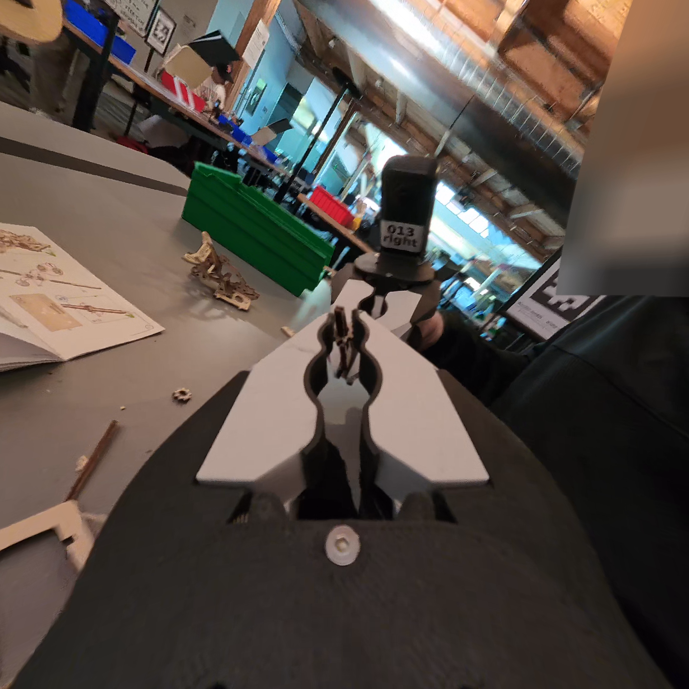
> Which object, the point at (190, 136) or the point at (416, 254), has more distance to the camera?
the point at (190, 136)
> How much distance separates the camera from the point at (578, 12)?
8.8 feet
> In this image, which is closer: the point at (674, 562) or the point at (29, 528)?
the point at (29, 528)
> Which is farther away in this picture, the point at (544, 140) or the point at (218, 145)?
the point at (544, 140)
> Measure the straight-line distance from the point at (29, 528) to the point at (578, 12).
15.4 feet
